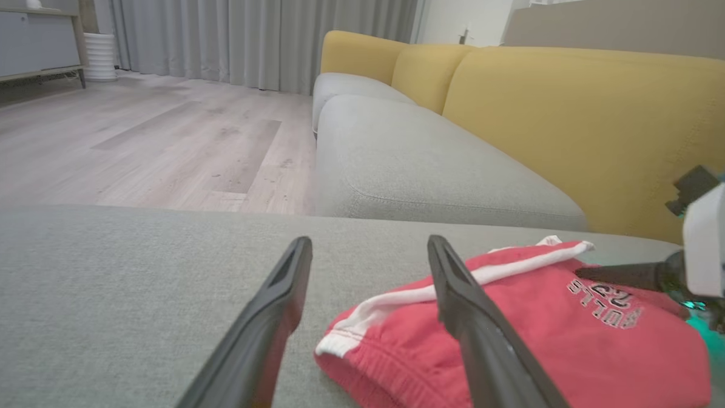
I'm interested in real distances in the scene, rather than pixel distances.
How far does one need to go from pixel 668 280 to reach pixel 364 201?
39.8 centimetres

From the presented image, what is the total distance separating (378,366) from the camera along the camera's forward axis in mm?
144

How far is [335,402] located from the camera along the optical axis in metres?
0.152

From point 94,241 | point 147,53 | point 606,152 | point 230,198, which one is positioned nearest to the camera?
point 94,241

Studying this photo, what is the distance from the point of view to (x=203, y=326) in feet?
0.603

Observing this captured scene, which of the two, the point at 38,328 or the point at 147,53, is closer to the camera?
the point at 38,328

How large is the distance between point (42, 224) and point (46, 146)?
58.07 inches

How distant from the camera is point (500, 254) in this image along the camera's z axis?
0.271m

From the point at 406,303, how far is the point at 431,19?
322.4 cm

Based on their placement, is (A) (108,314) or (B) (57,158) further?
(B) (57,158)

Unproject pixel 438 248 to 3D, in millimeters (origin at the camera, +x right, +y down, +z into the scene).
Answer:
(25, 15, 97)

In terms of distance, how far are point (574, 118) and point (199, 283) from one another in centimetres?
90.0

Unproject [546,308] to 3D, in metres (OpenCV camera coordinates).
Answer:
(0.145, 0.082, 0.223)

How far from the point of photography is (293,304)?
0.078 meters

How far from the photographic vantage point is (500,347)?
0.063 m

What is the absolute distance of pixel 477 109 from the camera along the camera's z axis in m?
1.233

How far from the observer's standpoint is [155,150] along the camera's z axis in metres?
1.379

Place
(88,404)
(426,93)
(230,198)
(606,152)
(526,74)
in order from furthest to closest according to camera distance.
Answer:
(426,93), (230,198), (526,74), (606,152), (88,404)

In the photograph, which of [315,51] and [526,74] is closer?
[526,74]

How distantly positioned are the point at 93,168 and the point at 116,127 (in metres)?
0.587

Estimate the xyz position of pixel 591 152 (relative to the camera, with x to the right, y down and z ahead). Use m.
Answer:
(0.546, -0.123, 0.690)

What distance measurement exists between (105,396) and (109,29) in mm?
3982

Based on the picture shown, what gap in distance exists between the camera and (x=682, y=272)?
0.206 meters
